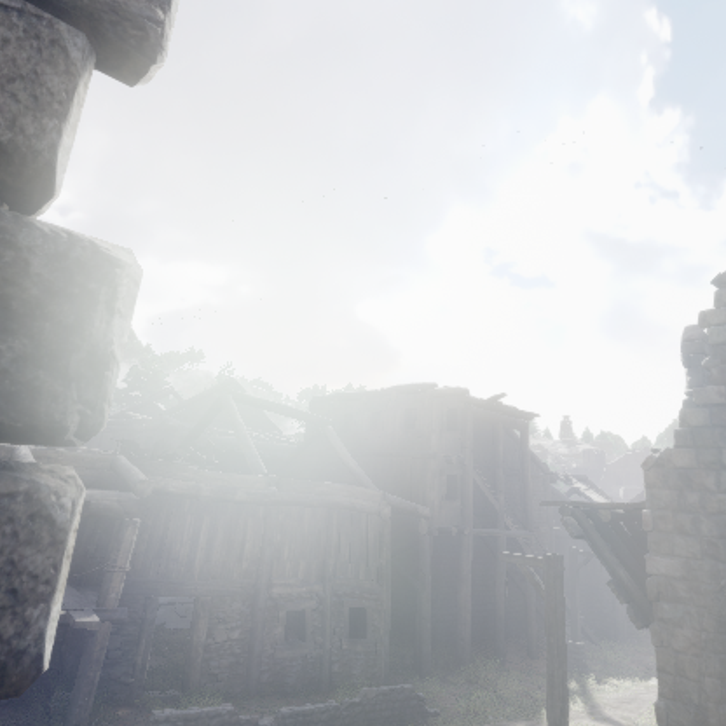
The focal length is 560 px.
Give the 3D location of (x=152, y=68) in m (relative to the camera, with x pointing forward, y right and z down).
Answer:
(1.22, -0.48, -0.67)

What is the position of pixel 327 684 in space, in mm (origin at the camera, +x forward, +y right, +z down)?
(18553, -989, 9625)

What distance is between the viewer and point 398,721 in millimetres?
16356

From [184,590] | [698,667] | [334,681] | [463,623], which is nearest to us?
[698,667]

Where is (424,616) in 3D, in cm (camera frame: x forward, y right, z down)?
(2149, 235, 899)

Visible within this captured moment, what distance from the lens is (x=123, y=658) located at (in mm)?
15334

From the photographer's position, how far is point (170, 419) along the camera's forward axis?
34.1 metres

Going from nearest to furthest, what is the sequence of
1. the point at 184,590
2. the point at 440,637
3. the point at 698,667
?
the point at 698,667, the point at 184,590, the point at 440,637

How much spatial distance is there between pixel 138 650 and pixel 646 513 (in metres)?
12.8

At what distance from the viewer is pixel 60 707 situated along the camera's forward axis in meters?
13.1

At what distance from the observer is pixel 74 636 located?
14.7 meters

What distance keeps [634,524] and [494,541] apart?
13.9 meters

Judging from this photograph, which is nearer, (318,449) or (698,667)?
(698,667)

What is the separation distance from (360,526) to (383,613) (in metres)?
2.97

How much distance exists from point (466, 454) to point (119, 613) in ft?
50.1

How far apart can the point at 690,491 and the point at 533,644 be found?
57.8ft

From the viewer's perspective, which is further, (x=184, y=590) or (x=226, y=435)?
(x=226, y=435)

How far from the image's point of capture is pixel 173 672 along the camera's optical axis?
17.8 m

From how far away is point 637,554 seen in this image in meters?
13.9

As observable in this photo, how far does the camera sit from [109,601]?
13.2m

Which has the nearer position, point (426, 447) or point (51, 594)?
point (51, 594)

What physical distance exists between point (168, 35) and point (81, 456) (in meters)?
15.8

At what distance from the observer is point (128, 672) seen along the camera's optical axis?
15.4m
